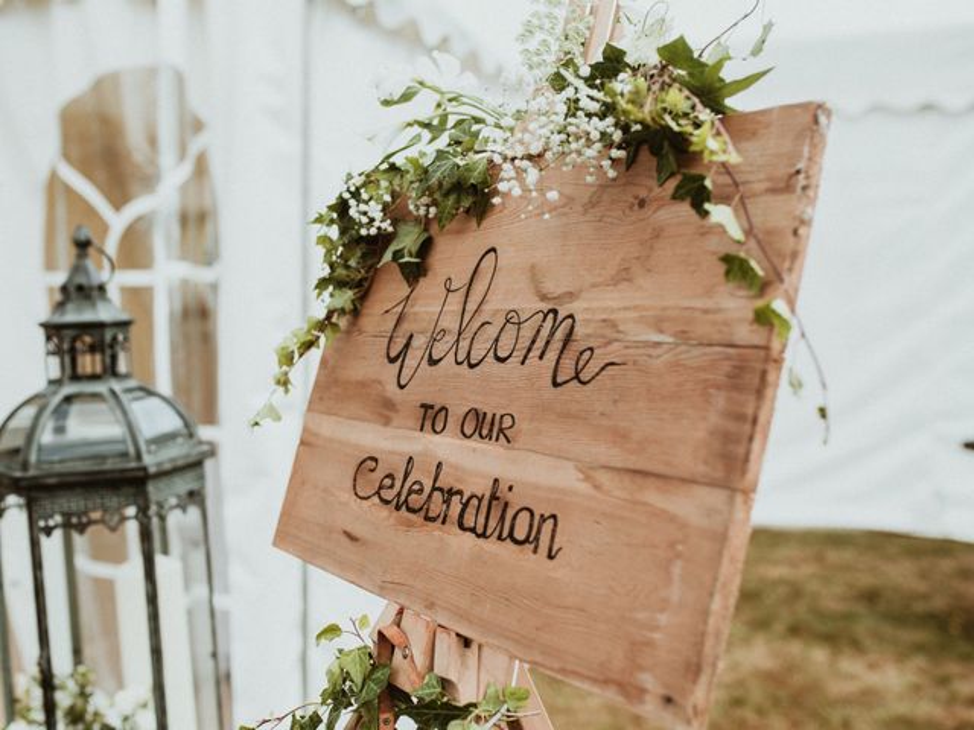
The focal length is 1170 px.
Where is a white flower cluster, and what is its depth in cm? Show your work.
Position in the image: (556, 140)
Edges: (498, 174), (611, 114)
Apparent span = sqrt((611 - 498)^2 + (174 - 114)^2) = 128 px
Physical span: about 15.4 cm
Depth = focal length * physical span / apparent span = 1170 * 15.4 / 128 = 140.8 cm
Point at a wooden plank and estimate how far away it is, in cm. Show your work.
Position in the image: (489, 583)
Edges: (297, 482), (708, 606)
Apparent span = sqrt((708 - 297)^2 + (606 - 482)^2) = 429 px
Physical span: about 48.8 cm
Depth = focal length * physical span / apparent span = 1170 * 48.8 / 429 = 133.1 cm
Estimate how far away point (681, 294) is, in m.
1.293
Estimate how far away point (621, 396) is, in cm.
132.1
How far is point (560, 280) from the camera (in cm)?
141.8
